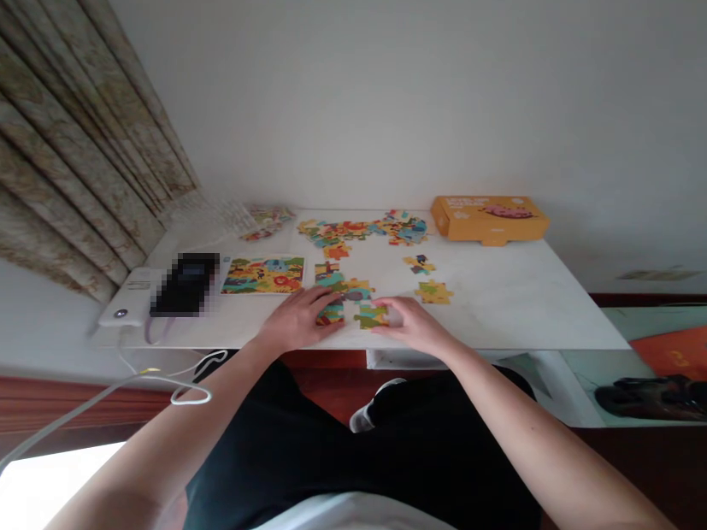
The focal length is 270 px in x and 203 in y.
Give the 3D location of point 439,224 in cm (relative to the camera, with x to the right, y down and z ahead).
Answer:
(20.6, -13.4, 66.1)

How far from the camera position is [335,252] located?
0.591 meters

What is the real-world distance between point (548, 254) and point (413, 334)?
453 millimetres

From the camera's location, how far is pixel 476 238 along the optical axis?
0.639 metres

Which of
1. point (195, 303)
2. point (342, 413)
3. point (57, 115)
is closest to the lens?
point (57, 115)

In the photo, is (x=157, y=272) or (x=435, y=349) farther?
(x=157, y=272)

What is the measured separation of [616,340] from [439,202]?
1.561 feet

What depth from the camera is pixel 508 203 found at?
666mm

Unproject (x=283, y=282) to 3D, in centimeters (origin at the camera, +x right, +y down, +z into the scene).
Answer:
(-14.0, 4.6, 52.1)

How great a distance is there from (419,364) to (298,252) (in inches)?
23.44

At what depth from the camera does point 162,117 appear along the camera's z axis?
0.447 meters

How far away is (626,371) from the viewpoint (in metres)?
0.720

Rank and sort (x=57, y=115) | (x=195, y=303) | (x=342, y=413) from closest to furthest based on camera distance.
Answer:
(x=57, y=115) < (x=195, y=303) < (x=342, y=413)

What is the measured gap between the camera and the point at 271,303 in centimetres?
49.2

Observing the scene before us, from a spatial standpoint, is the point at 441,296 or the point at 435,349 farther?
the point at 441,296

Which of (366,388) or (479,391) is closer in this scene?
(479,391)

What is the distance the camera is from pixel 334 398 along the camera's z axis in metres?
1.061

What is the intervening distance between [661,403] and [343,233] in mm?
760

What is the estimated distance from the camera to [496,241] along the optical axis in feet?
2.096

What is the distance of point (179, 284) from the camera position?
508 millimetres

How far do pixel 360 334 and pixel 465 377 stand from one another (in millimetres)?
167

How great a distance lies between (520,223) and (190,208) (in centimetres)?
73.0

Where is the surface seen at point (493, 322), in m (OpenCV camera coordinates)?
(0.246, 0.134, 0.496)
